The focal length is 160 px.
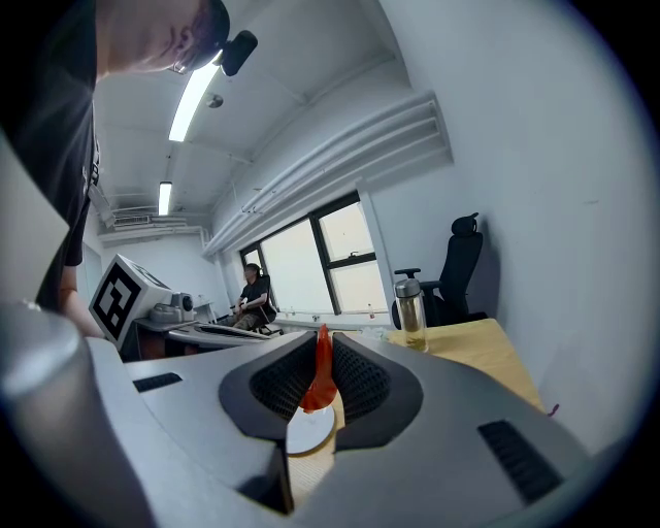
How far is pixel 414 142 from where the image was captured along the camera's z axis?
4.113 feet

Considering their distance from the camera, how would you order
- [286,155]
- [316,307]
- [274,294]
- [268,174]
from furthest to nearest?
[274,294] > [316,307] > [268,174] > [286,155]

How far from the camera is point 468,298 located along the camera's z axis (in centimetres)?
116.9

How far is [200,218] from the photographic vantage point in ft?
12.366

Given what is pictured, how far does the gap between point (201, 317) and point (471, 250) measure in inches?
208.51

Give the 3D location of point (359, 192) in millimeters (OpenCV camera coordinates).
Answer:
(381, -767, 1683)

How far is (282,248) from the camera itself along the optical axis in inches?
119.67

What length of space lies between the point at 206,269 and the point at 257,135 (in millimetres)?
3738

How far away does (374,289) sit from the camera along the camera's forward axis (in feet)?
6.968

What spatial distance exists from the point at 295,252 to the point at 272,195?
1169 mm

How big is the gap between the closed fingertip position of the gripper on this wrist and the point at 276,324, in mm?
3242

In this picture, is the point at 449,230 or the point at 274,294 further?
the point at 274,294

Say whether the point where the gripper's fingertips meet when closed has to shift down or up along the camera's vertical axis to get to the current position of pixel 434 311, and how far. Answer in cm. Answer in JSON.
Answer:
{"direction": "down", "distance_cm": 29.1}

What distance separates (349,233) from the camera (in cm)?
219.9

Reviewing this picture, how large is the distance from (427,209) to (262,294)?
7.440 feet

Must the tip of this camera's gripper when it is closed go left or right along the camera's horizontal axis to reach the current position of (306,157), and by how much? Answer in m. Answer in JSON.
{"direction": "left", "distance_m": 0.181}

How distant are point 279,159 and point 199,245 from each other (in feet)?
11.911

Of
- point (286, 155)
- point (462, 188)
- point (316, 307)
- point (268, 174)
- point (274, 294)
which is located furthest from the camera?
point (274, 294)

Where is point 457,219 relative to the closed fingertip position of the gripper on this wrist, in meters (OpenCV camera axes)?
(1.141, -0.400, 0.985)

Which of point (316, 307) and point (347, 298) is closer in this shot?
point (347, 298)

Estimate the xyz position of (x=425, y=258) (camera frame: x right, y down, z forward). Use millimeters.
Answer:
(1006, -10, 1424)

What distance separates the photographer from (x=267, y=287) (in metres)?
2.198

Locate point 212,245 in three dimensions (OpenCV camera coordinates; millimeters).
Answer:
(-2740, -323, 3295)

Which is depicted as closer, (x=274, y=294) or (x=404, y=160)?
(x=404, y=160)

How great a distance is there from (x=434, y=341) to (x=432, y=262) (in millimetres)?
1290

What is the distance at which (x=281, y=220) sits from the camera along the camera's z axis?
2512 mm

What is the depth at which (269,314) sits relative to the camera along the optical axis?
7.103ft
